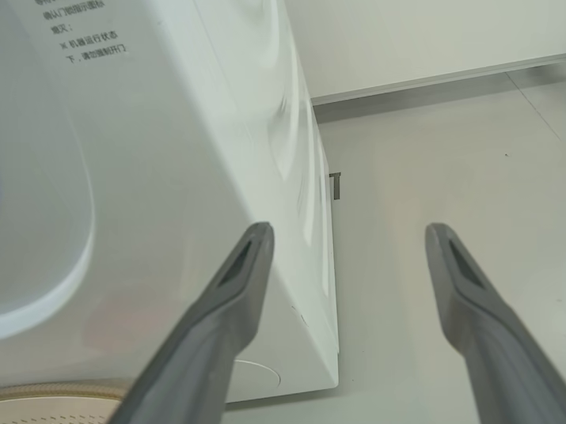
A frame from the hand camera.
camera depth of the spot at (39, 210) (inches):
10.4
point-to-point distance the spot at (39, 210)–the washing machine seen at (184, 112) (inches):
5.4
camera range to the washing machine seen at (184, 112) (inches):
7.6
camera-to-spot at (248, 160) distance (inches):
9.6
